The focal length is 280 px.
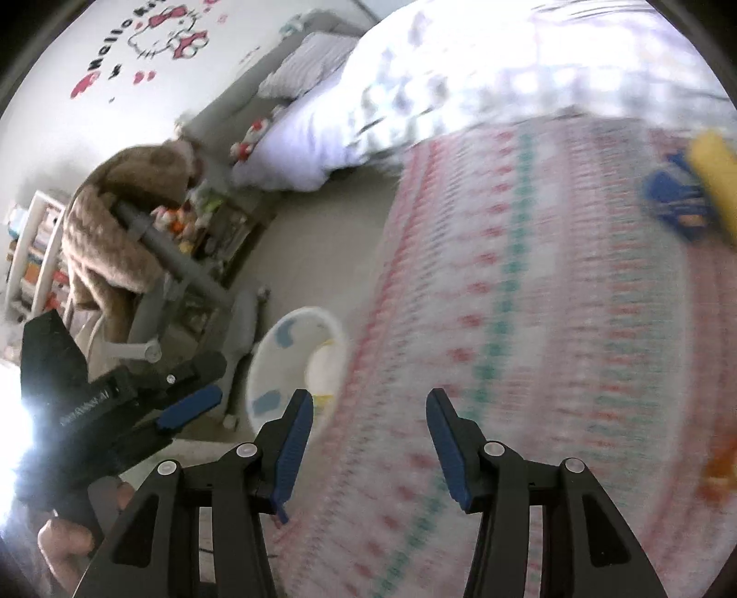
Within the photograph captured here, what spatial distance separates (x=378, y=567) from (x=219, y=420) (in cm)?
98.8

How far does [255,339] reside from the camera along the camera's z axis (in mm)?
1077

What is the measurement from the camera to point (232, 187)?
1.410m

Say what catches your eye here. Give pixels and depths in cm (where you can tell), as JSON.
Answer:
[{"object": "wrapper", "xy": [672, 197]}, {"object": "grey desk chair", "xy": [181, 261], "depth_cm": 88.4}, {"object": "brown fleece", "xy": [96, 230]}]

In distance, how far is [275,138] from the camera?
837 millimetres

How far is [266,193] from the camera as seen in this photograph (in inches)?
61.80

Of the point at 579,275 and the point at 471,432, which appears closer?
the point at 471,432

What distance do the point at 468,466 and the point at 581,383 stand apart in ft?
0.424

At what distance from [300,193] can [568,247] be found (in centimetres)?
154.8

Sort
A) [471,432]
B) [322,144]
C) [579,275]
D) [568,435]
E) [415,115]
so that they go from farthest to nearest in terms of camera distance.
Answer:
[322,144], [415,115], [579,275], [568,435], [471,432]

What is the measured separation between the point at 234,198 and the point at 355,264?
1.103m

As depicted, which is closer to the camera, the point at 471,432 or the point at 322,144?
the point at 471,432

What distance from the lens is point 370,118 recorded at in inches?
13.76

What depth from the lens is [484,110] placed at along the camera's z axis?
0.228 meters

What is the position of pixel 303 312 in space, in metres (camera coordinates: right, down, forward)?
(-0.089, -0.015, 0.373)

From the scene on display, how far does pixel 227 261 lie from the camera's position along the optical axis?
152.3 cm

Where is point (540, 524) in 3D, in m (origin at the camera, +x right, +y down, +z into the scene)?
(0.106, 0.125, 0.120)

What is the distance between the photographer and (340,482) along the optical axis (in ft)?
0.730
